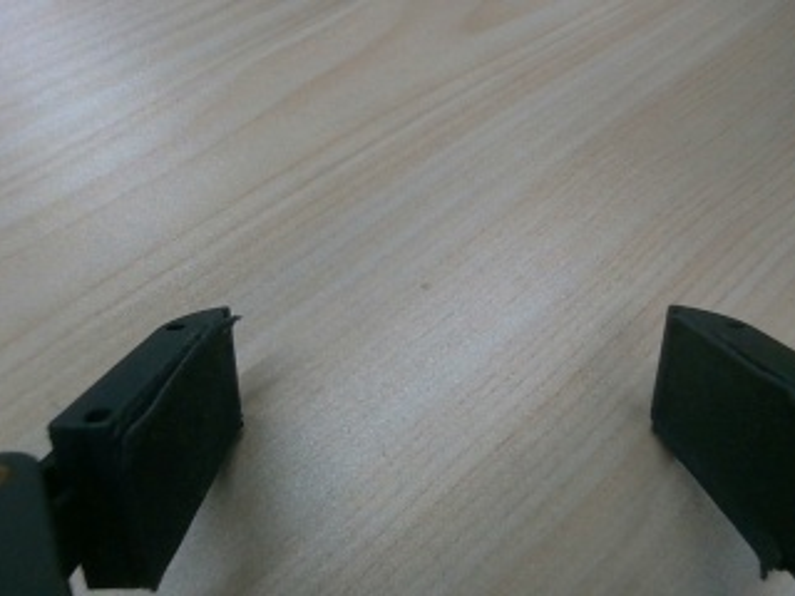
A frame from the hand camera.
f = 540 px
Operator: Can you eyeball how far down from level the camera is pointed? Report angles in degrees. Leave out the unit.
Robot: 61
